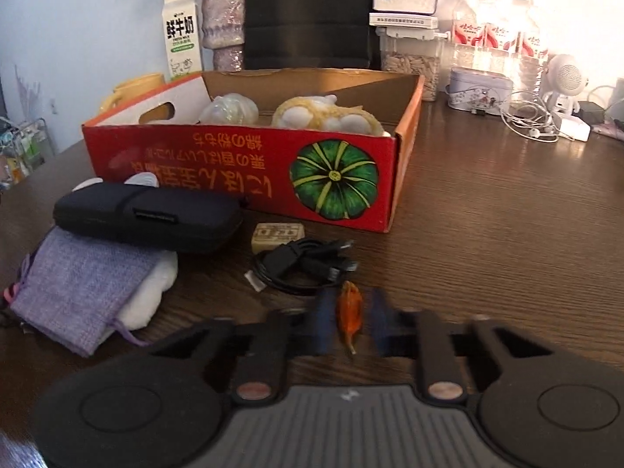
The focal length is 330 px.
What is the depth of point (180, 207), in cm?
17.6
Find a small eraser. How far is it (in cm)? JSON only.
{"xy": [277, 235], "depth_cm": 20.2}
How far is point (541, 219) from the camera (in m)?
0.244
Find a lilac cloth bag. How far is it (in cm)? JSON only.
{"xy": [82, 291], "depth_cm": 13.8}
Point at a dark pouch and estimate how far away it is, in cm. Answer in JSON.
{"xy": [144, 215], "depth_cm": 16.3}
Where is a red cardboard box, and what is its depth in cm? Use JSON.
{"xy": [245, 182], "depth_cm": 22.8}
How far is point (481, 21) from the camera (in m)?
0.482
